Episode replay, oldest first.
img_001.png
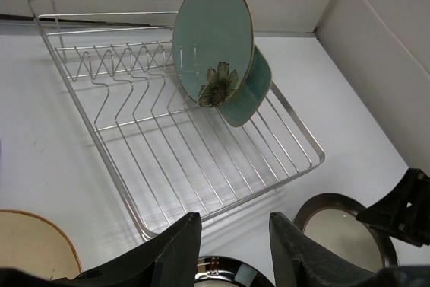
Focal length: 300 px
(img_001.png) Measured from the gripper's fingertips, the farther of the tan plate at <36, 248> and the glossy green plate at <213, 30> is the glossy green plate.
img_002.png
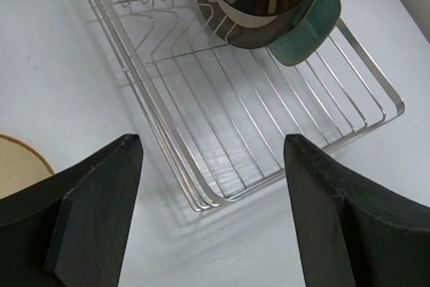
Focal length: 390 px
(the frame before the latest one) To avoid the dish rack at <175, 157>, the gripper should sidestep right.
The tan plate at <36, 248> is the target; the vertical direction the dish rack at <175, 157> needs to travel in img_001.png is down.
